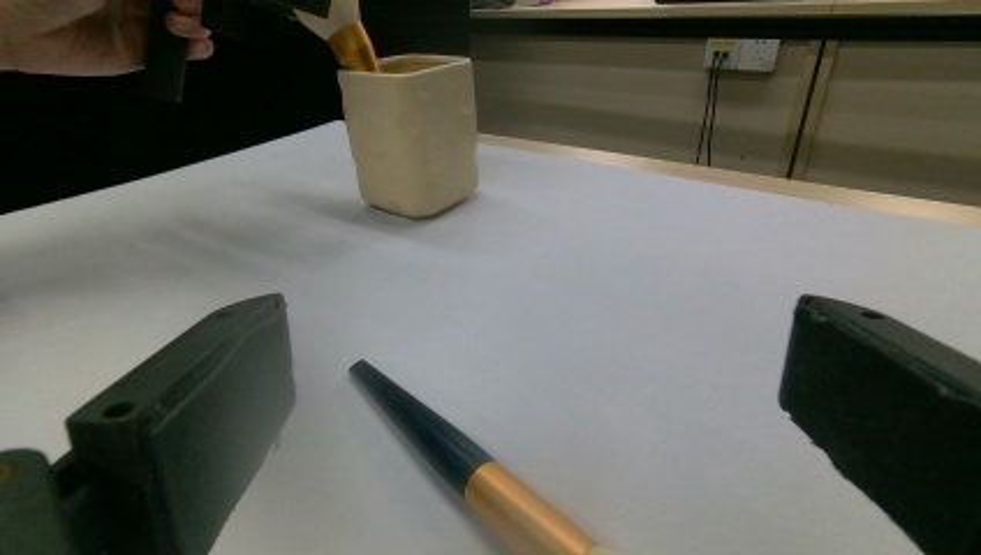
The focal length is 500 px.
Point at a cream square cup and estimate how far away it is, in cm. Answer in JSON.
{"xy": [410, 109], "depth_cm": 34.4}
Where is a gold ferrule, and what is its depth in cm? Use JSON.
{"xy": [521, 516], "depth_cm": 15.3}
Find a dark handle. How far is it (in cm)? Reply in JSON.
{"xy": [165, 70], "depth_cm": 35.2}
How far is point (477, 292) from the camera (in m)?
0.30
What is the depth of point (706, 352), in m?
0.24
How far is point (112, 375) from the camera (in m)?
0.25
